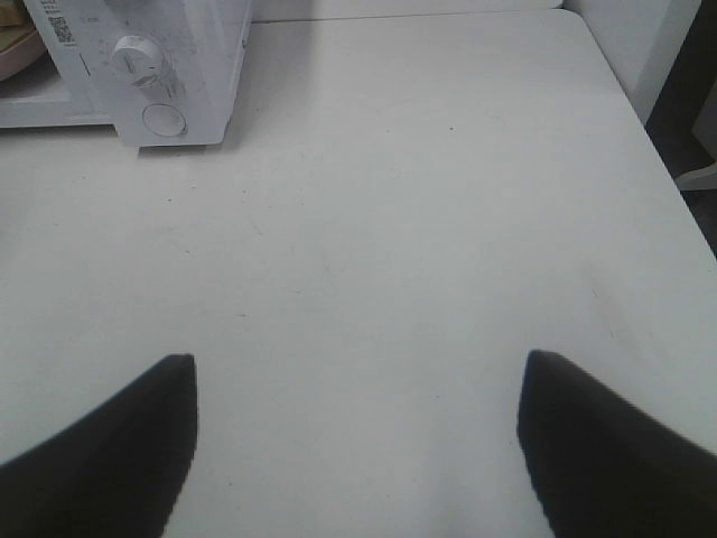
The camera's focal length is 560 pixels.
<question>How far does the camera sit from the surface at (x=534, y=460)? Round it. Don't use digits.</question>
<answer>eleven centimetres</answer>
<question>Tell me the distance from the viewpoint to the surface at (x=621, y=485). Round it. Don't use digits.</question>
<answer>eight centimetres</answer>
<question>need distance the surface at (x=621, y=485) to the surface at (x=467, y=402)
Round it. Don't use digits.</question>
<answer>twenty-nine centimetres</answer>
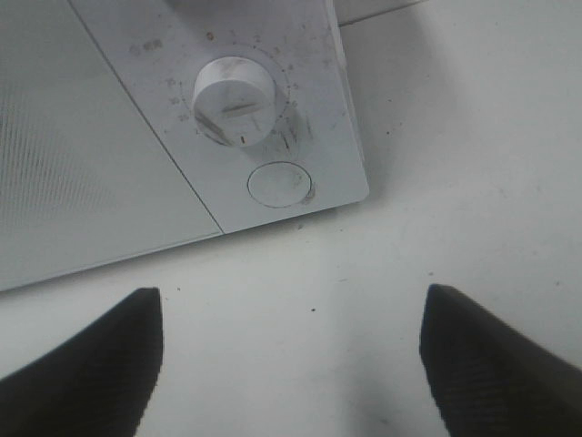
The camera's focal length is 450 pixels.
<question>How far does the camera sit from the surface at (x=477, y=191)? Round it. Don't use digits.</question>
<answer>twenty-six centimetres</answer>
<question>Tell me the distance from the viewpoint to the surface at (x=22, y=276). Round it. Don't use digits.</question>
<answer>thirty centimetres</answer>
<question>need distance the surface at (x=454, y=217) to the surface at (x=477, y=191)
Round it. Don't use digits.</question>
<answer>two centimetres</answer>
